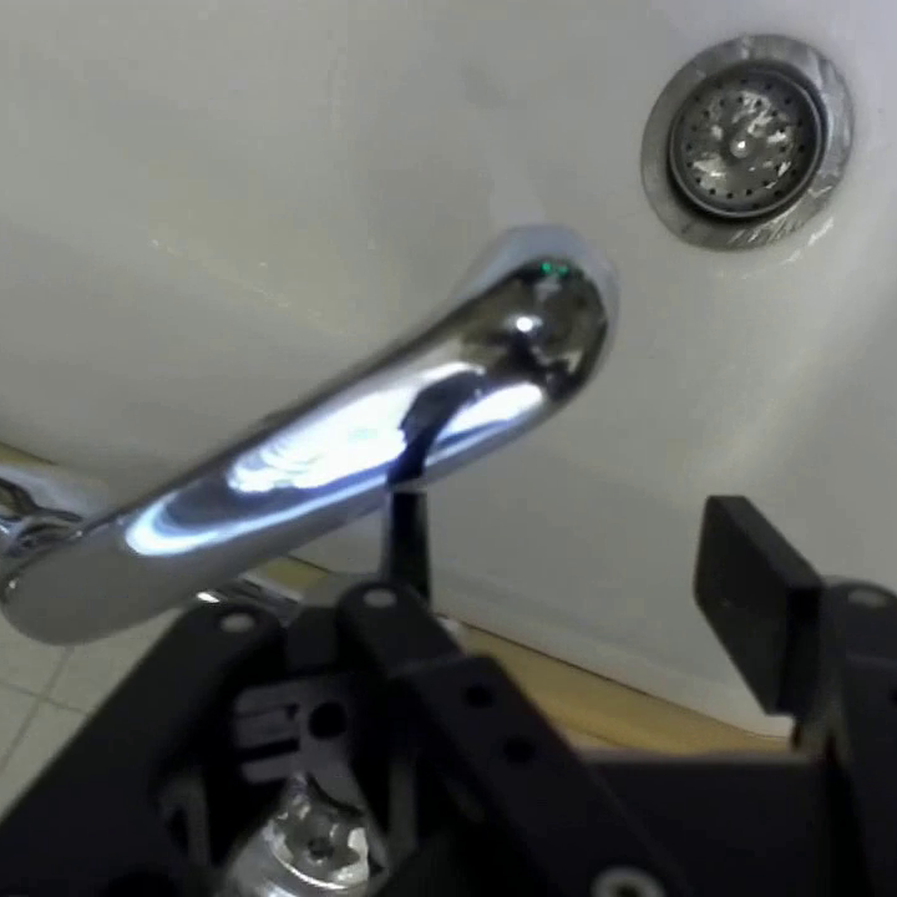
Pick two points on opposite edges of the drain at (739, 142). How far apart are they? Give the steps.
Physical size ≈ 11.3 cm
Endpoints: (643, 142), (850, 142)
Size in pixels = 850 − 643 = 207 px
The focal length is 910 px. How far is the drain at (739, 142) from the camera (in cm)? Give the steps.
Distance = focal length × physical size / size in pixels = 910 × 11.3 / 207 = 49.7 cm
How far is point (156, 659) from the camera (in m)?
0.109
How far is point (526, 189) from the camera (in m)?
0.517
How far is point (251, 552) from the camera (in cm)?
19.0
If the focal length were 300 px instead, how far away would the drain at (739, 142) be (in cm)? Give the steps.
Distance = focal length × physical size / size in pixels = 300 × 11.3 / 207 = 16.4 cm
